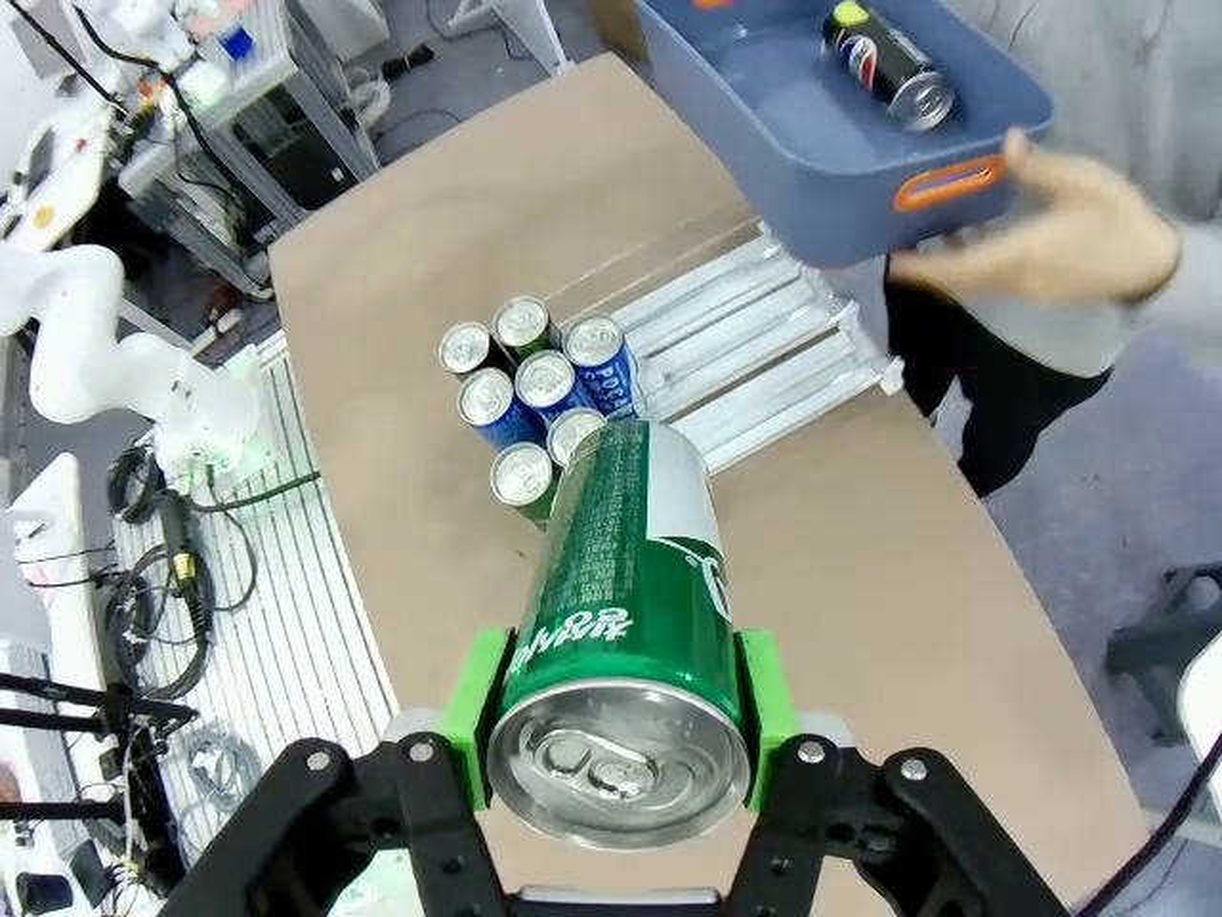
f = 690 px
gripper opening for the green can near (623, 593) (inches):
1.7
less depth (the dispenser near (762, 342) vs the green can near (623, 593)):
green can
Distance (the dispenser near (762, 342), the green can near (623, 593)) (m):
0.593
